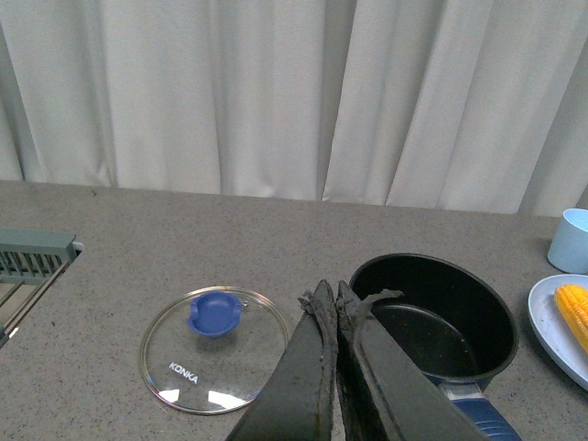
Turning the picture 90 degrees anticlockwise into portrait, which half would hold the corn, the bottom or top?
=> top
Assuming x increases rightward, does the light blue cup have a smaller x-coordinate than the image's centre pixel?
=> no
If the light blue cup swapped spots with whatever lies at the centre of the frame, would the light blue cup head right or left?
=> left
